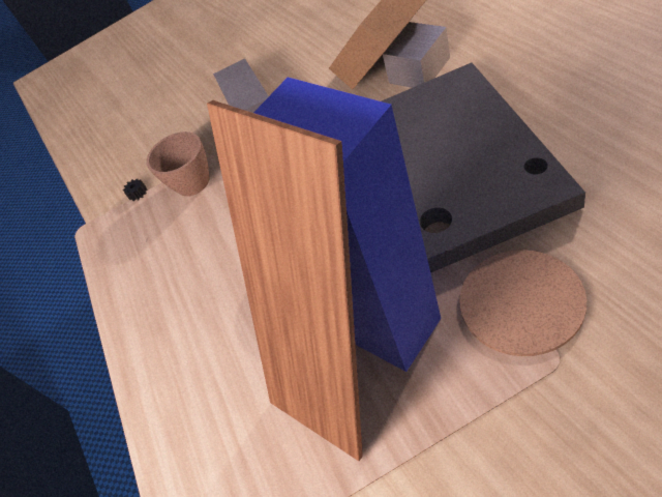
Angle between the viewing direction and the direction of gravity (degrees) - 40 degrees
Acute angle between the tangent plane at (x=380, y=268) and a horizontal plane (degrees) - 90 degrees
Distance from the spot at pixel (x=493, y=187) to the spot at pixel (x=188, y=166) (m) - 0.281 meters
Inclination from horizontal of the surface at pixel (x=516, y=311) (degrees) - 0 degrees
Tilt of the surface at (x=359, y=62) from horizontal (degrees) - 90 degrees
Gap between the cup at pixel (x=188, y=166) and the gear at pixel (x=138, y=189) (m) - 0.029 meters
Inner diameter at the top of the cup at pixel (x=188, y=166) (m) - 0.052 meters
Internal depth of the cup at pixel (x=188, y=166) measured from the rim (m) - 0.036 meters
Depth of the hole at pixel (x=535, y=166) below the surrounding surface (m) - 0.014 meters
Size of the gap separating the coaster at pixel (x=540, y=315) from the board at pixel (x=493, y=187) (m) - 0.011 meters
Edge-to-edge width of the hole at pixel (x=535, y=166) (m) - 0.019 meters
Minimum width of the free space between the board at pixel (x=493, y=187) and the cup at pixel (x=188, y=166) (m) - 0.141 meters
